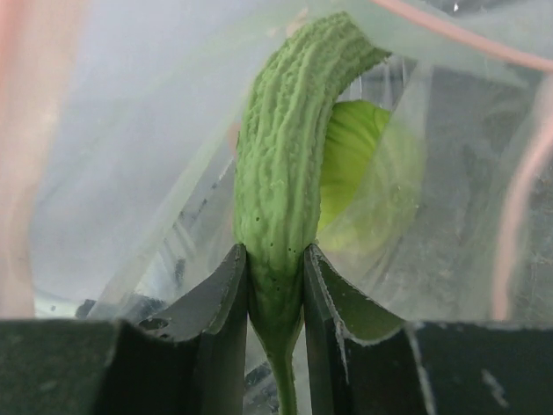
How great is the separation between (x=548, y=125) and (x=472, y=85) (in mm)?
74

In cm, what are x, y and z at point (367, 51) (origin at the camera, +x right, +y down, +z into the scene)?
(4.1, -6.9, 16.7)

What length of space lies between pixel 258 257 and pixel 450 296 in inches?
7.25

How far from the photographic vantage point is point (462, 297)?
0.814 ft

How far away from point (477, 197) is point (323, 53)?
17.7 cm

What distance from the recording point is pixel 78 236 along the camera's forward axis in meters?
0.575

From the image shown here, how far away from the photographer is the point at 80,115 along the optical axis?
0.519 meters

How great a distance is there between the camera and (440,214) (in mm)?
283

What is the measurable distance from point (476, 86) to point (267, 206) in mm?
257

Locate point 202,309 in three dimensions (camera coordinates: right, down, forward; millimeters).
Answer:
(-16, 22, 83)

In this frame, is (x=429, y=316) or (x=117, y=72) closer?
(x=429, y=316)

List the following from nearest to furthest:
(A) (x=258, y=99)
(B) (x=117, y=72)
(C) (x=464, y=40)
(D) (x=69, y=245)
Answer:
(A) (x=258, y=99) < (C) (x=464, y=40) < (B) (x=117, y=72) < (D) (x=69, y=245)

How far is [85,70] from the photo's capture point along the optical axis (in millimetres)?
502

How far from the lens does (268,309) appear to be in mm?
121

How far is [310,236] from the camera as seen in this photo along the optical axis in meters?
0.129

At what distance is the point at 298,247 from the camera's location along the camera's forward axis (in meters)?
0.125

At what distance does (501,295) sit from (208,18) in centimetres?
51.2

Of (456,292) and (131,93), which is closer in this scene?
(456,292)

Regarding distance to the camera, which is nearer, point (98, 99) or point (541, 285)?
point (541, 285)

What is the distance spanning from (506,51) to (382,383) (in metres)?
0.329

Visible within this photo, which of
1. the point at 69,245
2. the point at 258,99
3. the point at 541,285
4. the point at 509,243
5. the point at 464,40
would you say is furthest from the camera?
the point at 69,245

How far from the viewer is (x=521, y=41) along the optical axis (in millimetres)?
283

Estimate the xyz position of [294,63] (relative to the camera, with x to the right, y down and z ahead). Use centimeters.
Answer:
(0.7, -5.6, 14.8)
